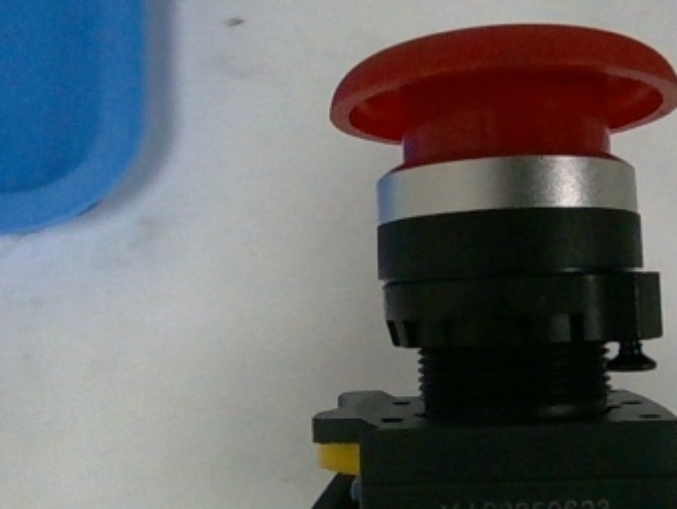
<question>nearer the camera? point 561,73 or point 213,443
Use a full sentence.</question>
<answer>Of point 561,73 and point 213,443, the camera is closer to point 561,73.</answer>
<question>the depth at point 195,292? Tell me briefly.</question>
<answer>From the viewpoint of this photo, point 195,292 is 27.1cm away.</answer>
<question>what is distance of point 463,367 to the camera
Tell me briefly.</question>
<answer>The photo places point 463,367 at a depth of 7.7cm.</answer>
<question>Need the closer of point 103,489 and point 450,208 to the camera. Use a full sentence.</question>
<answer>When point 103,489 and point 450,208 are compared by distance to the camera, the closer is point 450,208.</answer>
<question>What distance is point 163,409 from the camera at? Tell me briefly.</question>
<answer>Point 163,409 has a depth from the camera of 25.5cm.</answer>
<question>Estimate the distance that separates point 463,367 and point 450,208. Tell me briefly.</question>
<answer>Between point 463,367 and point 450,208, the distance is 1.5cm.</answer>
